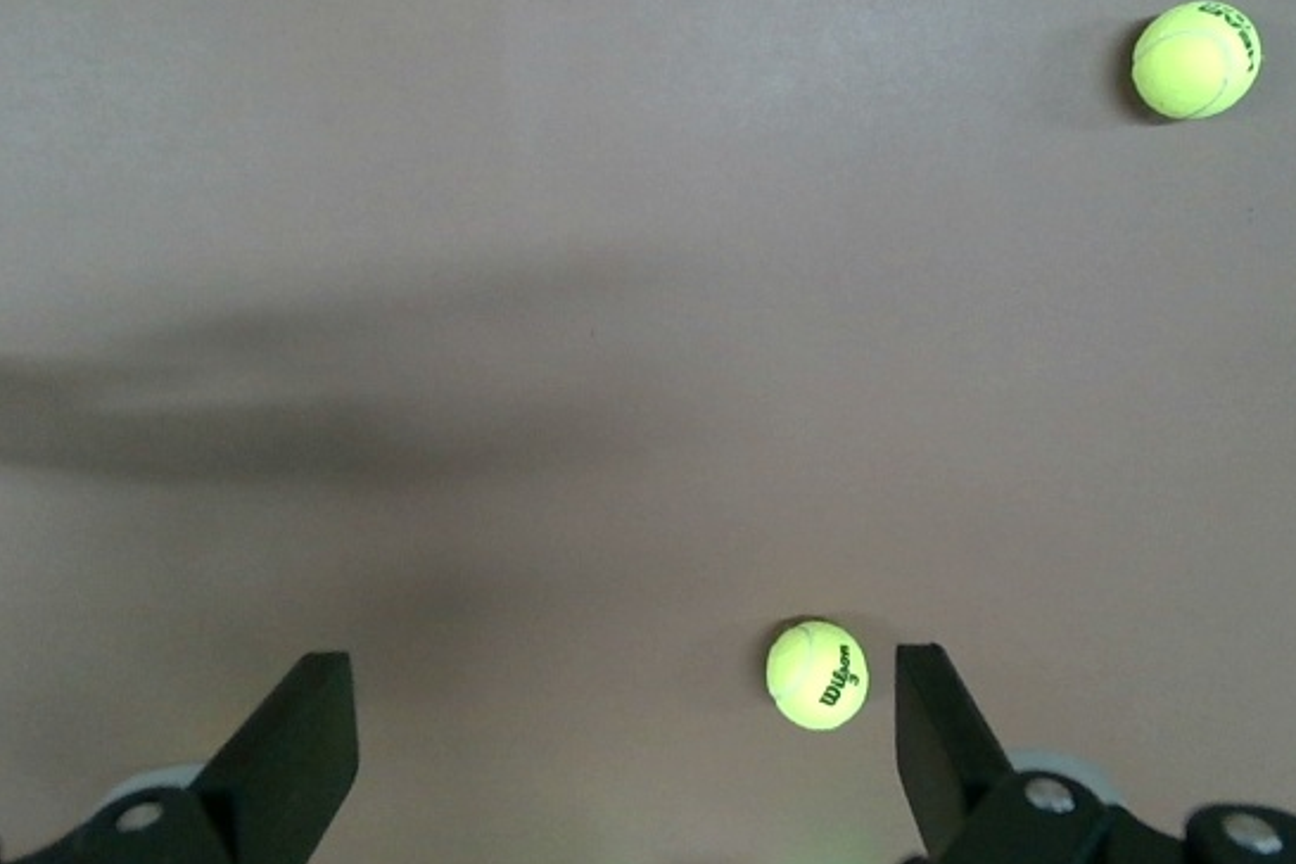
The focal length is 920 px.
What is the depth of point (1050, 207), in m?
0.586
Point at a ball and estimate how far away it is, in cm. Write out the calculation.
Location: (1195, 67)
Opposite edges: (1197, 3), (1197, 117)
Span in pixels = 117 - 3 = 114 px
True span ≈ 6.4 cm
Depth = focal length · true span / span in pixels = 920 · 6.4 / 114 = 51.6 cm
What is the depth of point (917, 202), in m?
0.584
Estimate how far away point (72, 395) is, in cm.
60.8
